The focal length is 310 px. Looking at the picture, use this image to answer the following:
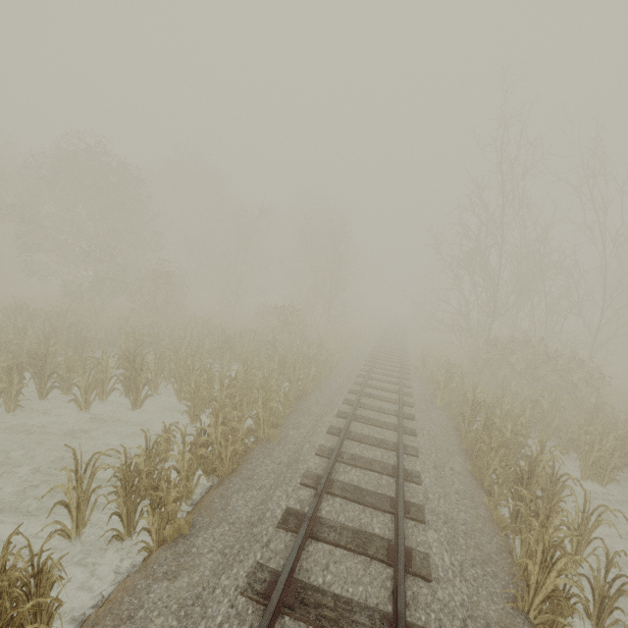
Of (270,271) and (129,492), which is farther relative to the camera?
(270,271)

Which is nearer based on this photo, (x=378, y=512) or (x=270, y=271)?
(x=378, y=512)

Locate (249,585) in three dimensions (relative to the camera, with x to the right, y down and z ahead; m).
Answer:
(-0.86, 3.63, 4.20)

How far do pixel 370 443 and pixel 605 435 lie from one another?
288 inches

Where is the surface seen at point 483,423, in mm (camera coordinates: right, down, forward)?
(4974, 3215, 9227)

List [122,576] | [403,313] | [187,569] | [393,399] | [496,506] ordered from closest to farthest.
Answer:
[187,569], [122,576], [496,506], [393,399], [403,313]

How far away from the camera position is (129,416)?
1004 centimetres

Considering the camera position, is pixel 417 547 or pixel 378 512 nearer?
pixel 417 547

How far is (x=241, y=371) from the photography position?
36.8 feet

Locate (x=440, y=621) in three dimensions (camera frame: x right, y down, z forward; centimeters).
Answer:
(166, 405, 413)

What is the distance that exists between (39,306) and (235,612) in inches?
1021

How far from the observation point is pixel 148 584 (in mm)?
4285

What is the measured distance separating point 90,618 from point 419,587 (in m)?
4.47

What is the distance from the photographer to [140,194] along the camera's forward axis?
871 inches

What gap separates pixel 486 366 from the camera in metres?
19.5

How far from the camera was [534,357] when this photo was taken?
17562 millimetres

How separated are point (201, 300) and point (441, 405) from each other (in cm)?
3271

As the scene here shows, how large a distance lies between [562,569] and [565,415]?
1186cm

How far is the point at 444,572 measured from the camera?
4.90 meters

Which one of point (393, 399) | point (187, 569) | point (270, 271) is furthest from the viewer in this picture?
point (270, 271)

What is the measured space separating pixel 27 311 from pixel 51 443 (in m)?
9.34

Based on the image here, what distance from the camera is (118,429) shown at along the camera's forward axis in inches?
364

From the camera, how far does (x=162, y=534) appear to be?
530 centimetres
